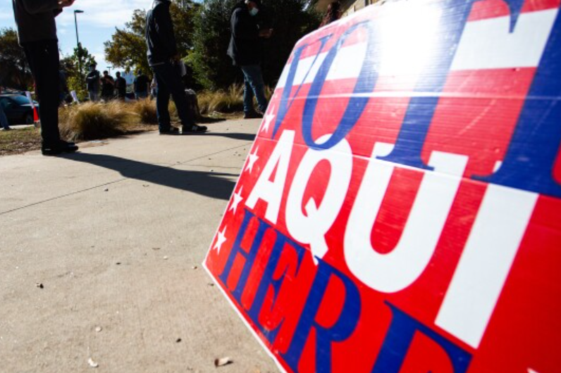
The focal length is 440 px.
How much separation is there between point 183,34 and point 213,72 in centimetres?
1638

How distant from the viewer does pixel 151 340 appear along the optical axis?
4.61 feet

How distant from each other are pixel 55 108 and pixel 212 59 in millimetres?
9765

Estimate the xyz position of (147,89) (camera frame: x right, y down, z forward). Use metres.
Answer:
(-5.00, -3.66, 16.22)

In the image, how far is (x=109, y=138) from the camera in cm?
683

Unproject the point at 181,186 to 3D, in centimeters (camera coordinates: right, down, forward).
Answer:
(-76, 0, 330)

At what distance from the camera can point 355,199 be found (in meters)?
1.18

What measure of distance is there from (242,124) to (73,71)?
121 feet

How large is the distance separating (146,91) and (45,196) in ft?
44.0

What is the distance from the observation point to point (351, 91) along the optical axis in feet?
4.48

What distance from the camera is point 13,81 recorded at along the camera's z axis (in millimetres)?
49483

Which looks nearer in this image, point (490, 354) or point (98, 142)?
point (490, 354)

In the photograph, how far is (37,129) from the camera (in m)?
8.59

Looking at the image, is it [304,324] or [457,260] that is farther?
[304,324]

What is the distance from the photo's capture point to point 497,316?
0.79 meters

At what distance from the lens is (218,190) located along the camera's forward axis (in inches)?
124

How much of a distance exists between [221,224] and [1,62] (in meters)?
57.3

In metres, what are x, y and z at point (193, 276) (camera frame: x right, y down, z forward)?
(-0.37, 0.38, 1.86)

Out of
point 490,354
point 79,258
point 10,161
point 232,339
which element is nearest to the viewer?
point 490,354

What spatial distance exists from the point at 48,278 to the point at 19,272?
176mm

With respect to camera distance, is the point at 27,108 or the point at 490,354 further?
the point at 27,108

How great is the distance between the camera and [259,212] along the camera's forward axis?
1642 mm

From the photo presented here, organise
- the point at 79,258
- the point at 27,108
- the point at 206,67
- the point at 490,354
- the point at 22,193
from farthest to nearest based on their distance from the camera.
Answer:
the point at 27,108, the point at 206,67, the point at 22,193, the point at 79,258, the point at 490,354
